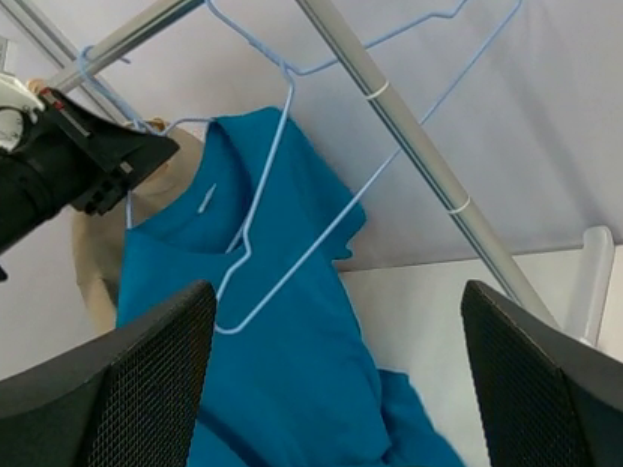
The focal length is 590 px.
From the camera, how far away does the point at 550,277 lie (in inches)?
28.16

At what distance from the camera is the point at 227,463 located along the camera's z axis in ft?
1.591

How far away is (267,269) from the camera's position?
64.0 cm

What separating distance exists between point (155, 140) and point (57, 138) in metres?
0.095

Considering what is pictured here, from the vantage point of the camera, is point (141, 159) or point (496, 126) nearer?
point (141, 159)

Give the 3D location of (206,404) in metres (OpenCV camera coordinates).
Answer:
(-0.089, 0.146, 0.509)

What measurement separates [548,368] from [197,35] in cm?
74.4

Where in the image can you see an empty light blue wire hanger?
(457,11)

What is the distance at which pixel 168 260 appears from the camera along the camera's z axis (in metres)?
0.559

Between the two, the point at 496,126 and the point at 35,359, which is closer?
the point at 496,126

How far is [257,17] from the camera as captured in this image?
0.693 metres

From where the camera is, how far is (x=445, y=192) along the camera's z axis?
479 millimetres

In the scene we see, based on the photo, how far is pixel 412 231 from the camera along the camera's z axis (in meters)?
0.861

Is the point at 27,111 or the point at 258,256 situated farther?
the point at 258,256

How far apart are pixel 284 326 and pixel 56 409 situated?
55.5 centimetres

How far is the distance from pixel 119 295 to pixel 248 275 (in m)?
0.138

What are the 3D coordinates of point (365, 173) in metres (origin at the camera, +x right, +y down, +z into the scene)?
(0.076, -0.084, 0.814)

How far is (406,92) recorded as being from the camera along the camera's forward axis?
2.230 feet
